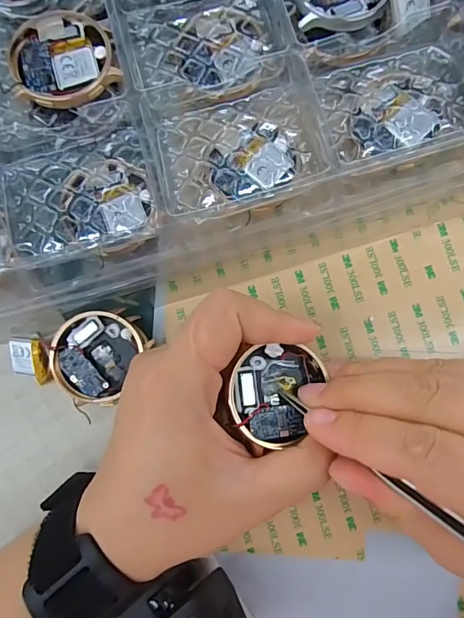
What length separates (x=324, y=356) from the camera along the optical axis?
217 millimetres

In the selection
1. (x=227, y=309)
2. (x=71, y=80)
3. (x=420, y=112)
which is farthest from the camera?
(x=71, y=80)

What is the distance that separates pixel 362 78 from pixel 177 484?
0.610 feet

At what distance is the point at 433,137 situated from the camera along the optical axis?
6.86 inches

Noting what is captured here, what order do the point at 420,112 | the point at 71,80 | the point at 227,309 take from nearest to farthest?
the point at 227,309 < the point at 420,112 < the point at 71,80

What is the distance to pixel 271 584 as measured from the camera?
0.678 feet

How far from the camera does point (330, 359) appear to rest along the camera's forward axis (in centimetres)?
21.7

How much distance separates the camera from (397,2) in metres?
0.182

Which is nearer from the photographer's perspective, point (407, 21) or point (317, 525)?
point (407, 21)

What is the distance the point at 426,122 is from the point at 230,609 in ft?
0.734

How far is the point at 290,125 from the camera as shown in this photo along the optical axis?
188mm

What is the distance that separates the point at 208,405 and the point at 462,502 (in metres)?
0.088

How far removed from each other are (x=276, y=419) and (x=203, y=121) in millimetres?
133

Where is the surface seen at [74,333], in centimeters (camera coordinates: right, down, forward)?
(-7.6, 1.3, 21.5)

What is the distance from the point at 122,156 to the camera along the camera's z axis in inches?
7.68

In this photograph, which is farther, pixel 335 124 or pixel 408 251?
pixel 408 251

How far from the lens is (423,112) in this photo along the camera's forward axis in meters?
0.178

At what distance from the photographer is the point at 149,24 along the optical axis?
209mm

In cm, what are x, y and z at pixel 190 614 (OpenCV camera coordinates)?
(-1.6, 12.3, 16.8)

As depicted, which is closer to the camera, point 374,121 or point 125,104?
point 374,121

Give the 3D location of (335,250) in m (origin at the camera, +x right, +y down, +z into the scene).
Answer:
(0.055, -0.031, 0.224)

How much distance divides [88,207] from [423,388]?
0.495 feet

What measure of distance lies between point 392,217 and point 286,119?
0.077 meters
